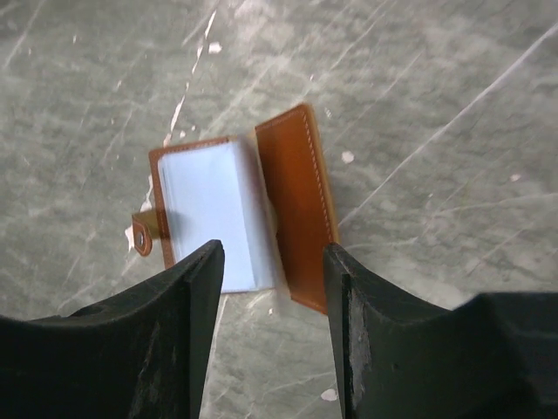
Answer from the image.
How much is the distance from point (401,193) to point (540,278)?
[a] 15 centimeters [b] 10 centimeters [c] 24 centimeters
b
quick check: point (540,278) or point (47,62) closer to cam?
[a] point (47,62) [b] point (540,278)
b
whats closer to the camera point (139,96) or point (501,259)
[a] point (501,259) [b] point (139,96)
a
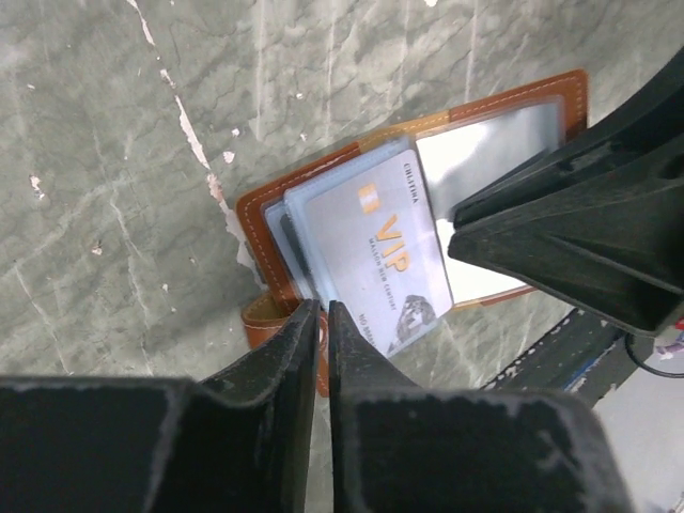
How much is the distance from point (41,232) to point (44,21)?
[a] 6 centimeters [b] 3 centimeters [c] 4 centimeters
a
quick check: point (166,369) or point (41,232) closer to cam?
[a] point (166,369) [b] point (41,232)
b
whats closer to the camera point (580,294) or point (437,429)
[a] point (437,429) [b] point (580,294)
a
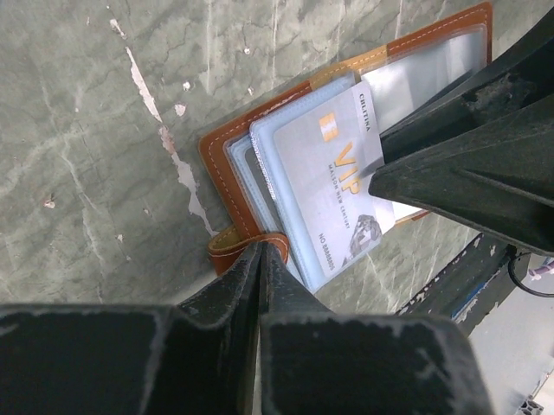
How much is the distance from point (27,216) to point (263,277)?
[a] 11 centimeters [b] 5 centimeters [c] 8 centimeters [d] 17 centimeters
c
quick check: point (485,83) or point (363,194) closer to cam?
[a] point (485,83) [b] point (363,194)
a
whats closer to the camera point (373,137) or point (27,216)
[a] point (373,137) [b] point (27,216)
b
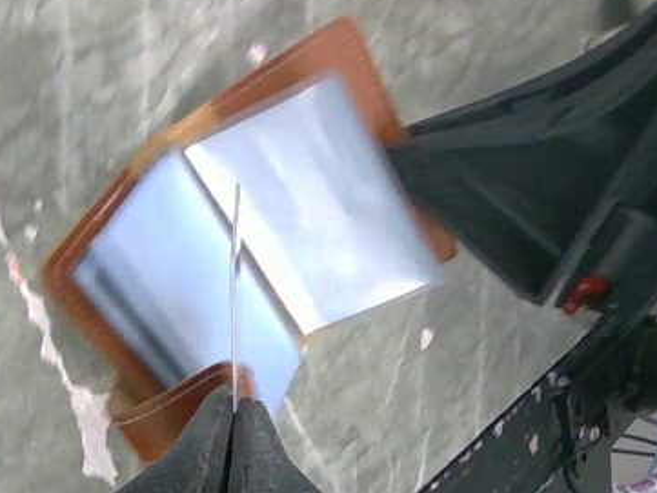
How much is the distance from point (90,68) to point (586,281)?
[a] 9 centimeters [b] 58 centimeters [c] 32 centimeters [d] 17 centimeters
d
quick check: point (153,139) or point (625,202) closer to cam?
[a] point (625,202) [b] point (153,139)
a
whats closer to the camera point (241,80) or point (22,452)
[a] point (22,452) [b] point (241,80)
a
